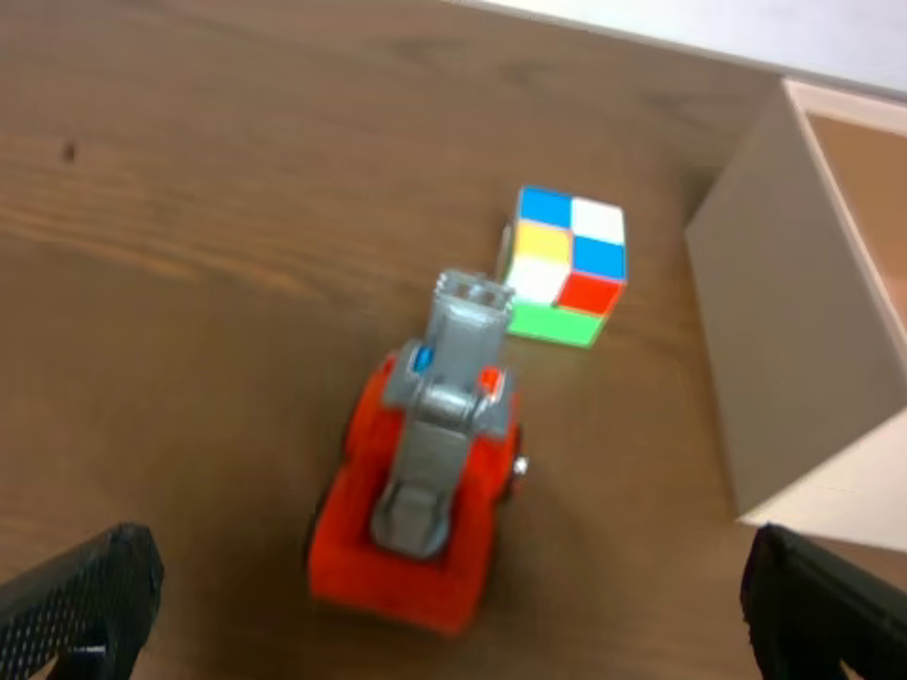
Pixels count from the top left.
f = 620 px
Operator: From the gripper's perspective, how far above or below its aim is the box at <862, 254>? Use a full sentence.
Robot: Seen from the wrist camera, the box at <862, 254> sits off the gripper axis vertically, at 0.2 inches up.
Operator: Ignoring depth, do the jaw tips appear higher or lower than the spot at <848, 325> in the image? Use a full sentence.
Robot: The jaw tips are lower in the image.
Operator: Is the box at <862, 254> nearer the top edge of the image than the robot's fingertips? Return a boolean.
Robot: True.
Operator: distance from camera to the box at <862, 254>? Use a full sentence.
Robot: The range from the camera to the box at <862, 254> is 8.4 inches.
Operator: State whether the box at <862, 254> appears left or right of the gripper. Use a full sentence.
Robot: Aligning the TCP with the box at <862, 254> requires a shift to the right.
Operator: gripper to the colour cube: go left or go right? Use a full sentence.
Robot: In this image, the colour cube sits on the gripper's right.
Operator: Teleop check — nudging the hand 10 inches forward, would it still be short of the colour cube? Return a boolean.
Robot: false
